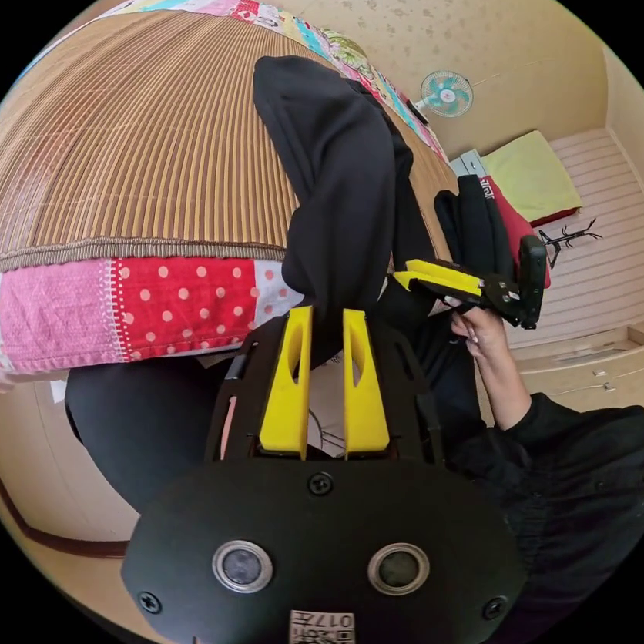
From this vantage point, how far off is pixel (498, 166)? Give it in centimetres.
168 centimetres
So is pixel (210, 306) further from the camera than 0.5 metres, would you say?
no
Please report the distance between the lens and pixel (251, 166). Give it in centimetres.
25 centimetres
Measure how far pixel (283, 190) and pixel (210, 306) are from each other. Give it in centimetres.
19 centimetres
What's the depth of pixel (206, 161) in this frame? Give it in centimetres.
21 centimetres
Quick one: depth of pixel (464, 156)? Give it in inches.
73 inches
